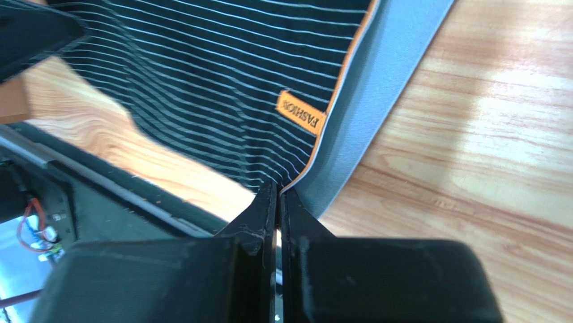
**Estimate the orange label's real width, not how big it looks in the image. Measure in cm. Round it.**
1

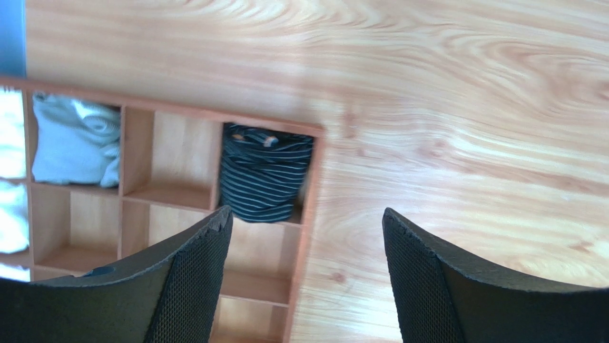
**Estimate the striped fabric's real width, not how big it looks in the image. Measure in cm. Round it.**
7

